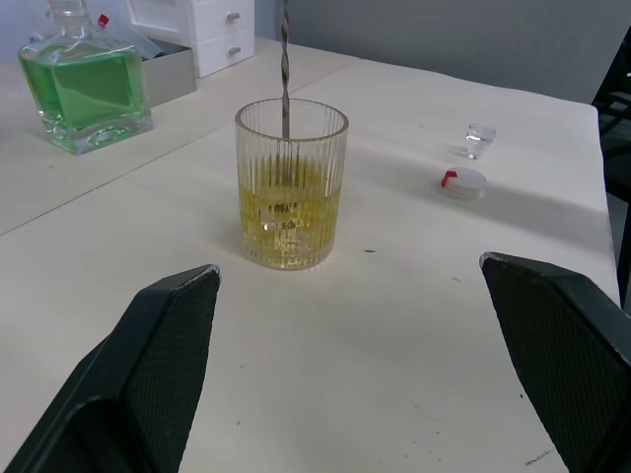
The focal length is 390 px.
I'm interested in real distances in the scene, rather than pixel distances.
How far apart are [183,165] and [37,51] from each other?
6.29 inches

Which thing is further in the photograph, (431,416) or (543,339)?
(431,416)

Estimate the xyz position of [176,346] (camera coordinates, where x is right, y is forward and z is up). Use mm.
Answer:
(-26, 72, -21)

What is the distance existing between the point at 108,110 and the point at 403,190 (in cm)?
29.6

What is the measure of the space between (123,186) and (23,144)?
0.486 ft

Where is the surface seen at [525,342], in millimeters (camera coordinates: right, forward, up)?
(44, 82, -22)

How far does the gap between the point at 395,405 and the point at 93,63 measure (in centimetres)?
38.3

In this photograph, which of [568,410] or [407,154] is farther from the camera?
[407,154]

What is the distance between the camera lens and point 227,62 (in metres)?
0.611

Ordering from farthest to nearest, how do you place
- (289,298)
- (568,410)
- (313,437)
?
(289,298) > (313,437) > (568,410)

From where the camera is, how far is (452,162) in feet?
1.359

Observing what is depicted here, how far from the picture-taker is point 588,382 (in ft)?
0.208

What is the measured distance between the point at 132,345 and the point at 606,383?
0.075m

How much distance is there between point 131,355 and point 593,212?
1.352 ft

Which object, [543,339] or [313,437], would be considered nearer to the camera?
[543,339]

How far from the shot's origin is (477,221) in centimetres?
32.9

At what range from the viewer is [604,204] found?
1.215 ft

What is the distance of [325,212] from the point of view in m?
0.249

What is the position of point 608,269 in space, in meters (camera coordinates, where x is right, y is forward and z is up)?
(0.220, 0.290, -0.025)

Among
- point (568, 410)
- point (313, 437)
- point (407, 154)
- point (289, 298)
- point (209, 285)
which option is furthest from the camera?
point (407, 154)

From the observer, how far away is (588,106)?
60.5 cm

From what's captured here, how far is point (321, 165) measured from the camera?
0.745 ft

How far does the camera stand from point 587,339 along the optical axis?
63mm
